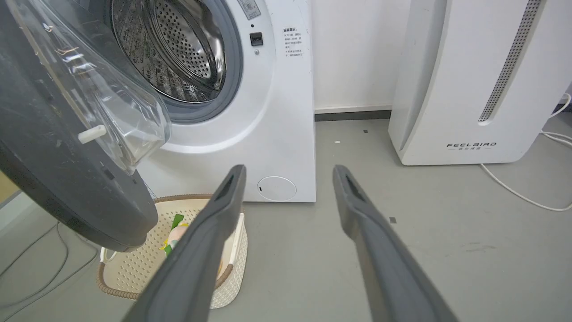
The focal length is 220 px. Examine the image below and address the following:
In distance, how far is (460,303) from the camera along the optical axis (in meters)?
0.440

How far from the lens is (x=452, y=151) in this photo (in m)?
0.679

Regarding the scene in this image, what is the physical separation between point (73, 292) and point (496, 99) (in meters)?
1.226

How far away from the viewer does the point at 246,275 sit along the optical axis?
54.3 centimetres

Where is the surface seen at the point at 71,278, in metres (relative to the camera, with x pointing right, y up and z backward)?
(-0.599, -0.338, -0.587)

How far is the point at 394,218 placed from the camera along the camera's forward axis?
0.614 meters

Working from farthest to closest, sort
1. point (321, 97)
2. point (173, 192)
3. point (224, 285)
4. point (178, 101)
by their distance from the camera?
point (321, 97), point (173, 192), point (178, 101), point (224, 285)

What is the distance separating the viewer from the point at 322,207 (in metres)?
0.673

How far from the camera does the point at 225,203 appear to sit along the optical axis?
85mm

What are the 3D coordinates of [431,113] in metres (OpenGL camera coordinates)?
(0.406, 0.123, -0.601)

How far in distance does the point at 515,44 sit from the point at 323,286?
0.694 metres

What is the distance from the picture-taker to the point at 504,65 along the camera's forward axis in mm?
494

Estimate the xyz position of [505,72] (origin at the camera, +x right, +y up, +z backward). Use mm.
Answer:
(528, 206, -502)

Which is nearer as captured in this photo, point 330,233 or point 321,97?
point 330,233

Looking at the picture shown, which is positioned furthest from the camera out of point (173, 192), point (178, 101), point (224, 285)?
point (173, 192)

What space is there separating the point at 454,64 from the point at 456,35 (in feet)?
0.219

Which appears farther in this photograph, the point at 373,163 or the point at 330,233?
the point at 373,163

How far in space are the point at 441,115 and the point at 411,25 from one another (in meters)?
0.261

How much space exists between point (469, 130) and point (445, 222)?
274 mm

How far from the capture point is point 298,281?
0.519 meters

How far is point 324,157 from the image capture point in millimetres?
846

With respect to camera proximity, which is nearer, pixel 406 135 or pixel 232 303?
pixel 232 303

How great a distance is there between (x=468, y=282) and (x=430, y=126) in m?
0.401
